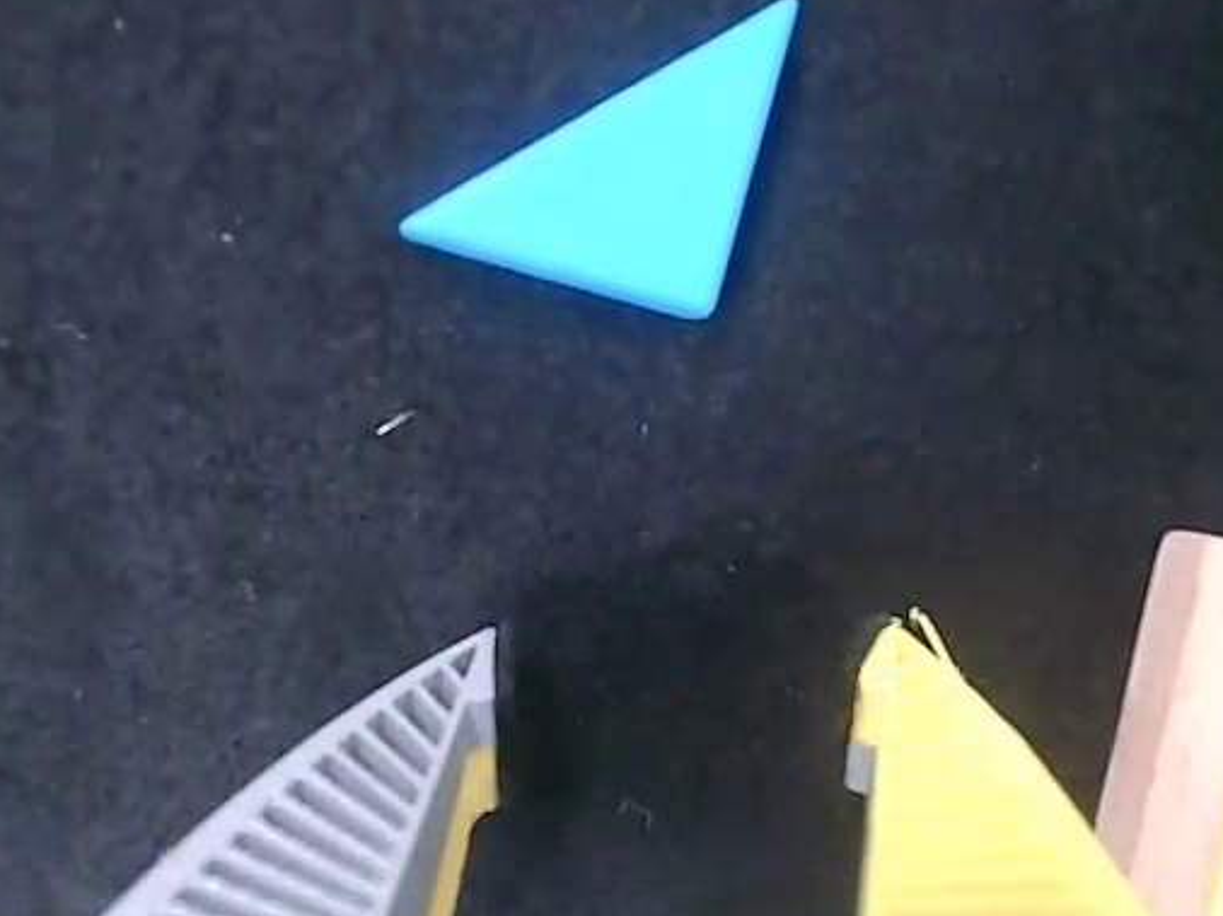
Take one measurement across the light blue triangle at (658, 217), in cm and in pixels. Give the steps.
True span ≈ 2.5 cm
Endpoints: (594, 107), (712, 310)
Span in pixels = √((712 - 594)² + (310 - 107)²) = 235 px
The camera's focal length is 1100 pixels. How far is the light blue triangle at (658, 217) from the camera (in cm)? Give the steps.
Depth = focal length × true span / span in pixels = 1100 × 2.5 / 235 = 11.7 cm
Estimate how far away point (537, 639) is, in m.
0.125
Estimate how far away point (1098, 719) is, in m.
0.129
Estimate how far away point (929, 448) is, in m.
0.125
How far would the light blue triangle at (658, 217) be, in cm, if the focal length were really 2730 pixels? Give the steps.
Depth = focal length × true span / span in pixels = 2730 × 2.5 / 235 = 29.0 cm
